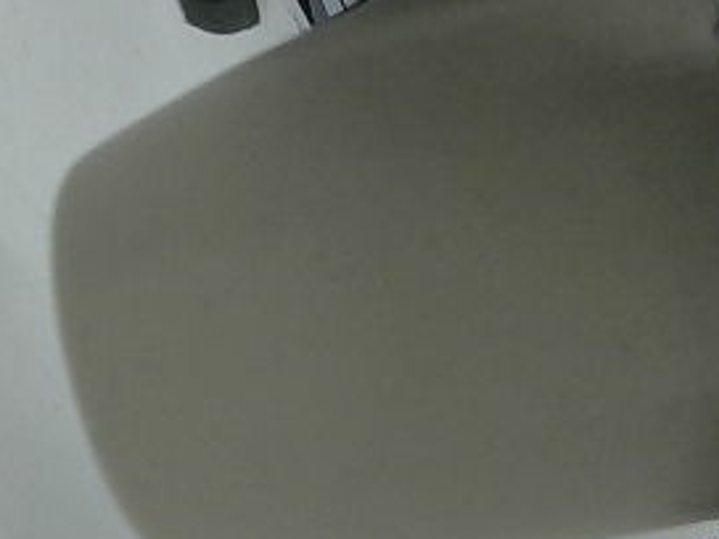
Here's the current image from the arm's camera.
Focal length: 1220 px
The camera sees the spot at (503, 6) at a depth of eleven centimetres.
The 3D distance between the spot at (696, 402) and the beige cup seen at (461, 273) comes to two centimetres.
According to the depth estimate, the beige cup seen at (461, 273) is eleven centimetres from the camera.
